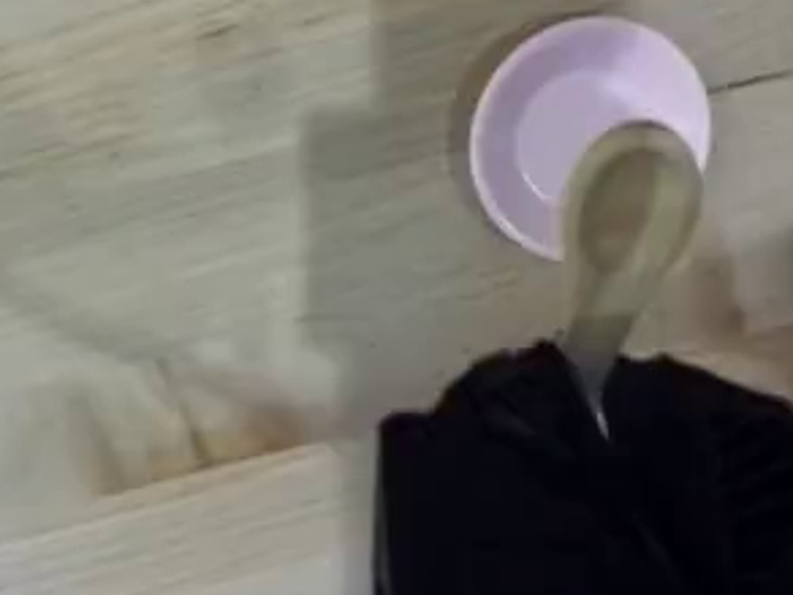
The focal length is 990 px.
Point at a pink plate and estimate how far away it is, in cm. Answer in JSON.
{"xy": [547, 115], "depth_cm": 32.3}
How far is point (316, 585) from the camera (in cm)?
37.6
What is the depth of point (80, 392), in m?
0.34
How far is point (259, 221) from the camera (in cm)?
32.9
